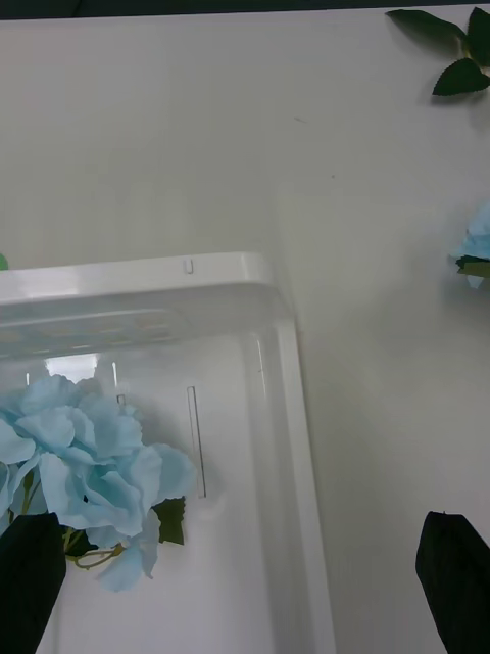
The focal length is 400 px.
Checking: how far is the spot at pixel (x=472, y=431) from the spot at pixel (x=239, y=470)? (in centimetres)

approximately 18.2 cm

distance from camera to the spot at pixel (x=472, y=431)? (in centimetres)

approximately 30.5 cm

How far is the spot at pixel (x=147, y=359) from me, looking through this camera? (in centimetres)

approximately 27.6 cm

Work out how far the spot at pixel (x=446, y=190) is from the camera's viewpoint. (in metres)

approximately 0.327 m

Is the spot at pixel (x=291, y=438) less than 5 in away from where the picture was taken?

no

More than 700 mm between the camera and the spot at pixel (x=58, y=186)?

no

